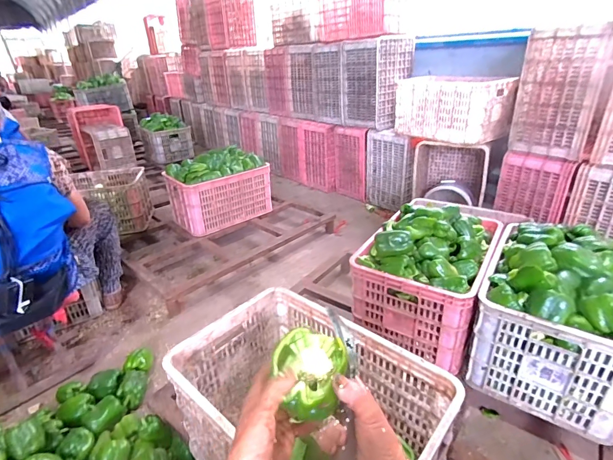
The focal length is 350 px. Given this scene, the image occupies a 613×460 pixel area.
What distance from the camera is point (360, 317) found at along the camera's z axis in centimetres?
108.0

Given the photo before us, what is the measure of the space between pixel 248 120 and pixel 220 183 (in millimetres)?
1161

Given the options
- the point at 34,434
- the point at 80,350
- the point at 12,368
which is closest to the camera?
the point at 34,434

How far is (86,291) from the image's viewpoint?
4.717 feet

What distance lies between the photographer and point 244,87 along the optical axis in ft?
8.544

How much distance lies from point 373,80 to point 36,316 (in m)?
1.678

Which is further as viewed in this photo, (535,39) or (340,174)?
(340,174)

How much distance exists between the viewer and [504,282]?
0.871 meters

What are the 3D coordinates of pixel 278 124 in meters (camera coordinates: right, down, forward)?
(-0.195, -0.739, 2.466)

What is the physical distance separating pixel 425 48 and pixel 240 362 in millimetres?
1622

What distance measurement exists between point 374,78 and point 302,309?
1.349m

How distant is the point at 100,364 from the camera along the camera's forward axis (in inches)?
50.40

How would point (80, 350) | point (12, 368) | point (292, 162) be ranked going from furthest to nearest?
point (292, 162) > point (80, 350) > point (12, 368)

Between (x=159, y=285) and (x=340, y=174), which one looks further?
(x=340, y=174)

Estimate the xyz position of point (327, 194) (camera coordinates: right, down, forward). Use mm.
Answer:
(135, -232, 2279)

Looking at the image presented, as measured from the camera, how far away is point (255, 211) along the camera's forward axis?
1895 mm

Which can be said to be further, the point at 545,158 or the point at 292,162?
the point at 292,162

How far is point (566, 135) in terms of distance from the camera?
3.855 ft

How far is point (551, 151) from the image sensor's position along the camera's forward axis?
1.222 m

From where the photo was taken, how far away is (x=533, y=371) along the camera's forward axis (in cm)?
82.7

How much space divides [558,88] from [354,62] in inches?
37.04

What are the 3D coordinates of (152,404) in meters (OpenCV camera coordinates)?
(-0.429, 0.484, 0.979)

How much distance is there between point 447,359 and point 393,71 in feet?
4.519
